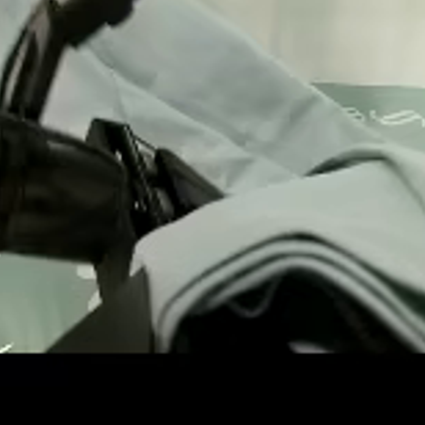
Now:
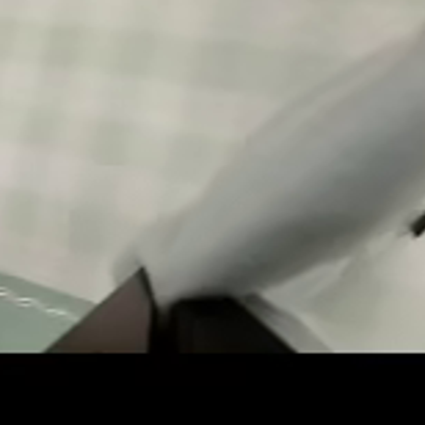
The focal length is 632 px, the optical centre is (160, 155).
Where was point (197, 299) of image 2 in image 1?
on the gripper
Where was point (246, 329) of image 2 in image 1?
on the gripper
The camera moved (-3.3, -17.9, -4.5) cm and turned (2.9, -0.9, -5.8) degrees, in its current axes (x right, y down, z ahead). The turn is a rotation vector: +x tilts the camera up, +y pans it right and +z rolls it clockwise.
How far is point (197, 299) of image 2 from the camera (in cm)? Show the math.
Match in image 1: it moves with the camera, so can't triangulate
Estimated depth ≈ 16.0 cm
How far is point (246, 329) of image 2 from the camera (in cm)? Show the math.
Match in image 1: it moves with the camera, so can't triangulate
Estimated depth ≈ 14.2 cm
